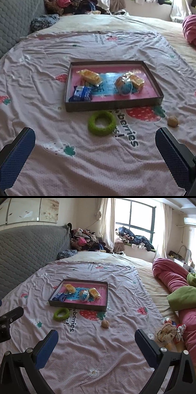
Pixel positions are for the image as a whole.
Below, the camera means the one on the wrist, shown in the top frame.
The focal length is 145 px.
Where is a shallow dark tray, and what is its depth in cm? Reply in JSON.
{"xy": [112, 106], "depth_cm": 41.3}
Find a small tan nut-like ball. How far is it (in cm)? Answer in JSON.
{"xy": [172, 121], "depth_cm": 34.3}
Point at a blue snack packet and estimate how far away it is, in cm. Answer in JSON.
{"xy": [80, 94], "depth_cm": 42.9}
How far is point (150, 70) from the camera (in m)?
0.574
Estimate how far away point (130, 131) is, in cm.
34.5
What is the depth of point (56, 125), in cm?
36.0
